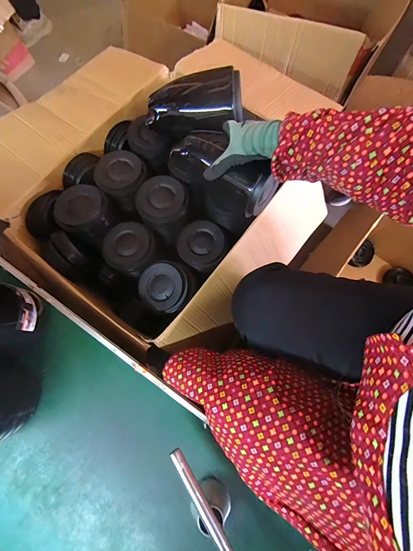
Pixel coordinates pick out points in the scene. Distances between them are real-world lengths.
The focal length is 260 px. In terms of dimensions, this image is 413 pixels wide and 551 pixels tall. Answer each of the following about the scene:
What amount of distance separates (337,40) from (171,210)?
687 millimetres

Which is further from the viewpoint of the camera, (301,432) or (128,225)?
(128,225)

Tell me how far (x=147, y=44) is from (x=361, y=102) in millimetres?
1155

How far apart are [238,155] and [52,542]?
0.667m

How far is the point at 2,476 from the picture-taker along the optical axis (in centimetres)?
42.3

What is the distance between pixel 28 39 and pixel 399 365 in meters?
2.614

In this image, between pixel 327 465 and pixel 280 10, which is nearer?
pixel 327 465

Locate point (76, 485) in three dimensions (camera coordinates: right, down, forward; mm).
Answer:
(-209, 335, 419)

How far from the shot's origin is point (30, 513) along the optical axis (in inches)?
16.07

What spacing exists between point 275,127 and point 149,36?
1.511m

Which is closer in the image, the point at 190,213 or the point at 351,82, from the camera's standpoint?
the point at 190,213

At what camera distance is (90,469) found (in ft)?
1.389

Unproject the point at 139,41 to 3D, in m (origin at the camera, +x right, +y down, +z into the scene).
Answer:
(-0.362, -1.271, 1.423)

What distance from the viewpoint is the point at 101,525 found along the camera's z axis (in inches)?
15.76

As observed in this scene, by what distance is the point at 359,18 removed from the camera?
127.6 centimetres

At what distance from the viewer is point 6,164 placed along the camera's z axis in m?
0.628

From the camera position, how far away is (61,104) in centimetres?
69.3

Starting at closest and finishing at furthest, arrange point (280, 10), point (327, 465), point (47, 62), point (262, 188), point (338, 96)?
1. point (327, 465)
2. point (262, 188)
3. point (338, 96)
4. point (280, 10)
5. point (47, 62)

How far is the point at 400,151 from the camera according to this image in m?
0.303

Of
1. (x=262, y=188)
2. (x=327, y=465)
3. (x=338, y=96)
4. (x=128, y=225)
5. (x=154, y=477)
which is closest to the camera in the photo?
(x=327, y=465)

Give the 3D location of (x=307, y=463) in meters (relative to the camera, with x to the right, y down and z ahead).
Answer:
(0.120, 0.223, 0.312)

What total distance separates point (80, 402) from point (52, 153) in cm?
56.6

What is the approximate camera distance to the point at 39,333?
0.483m
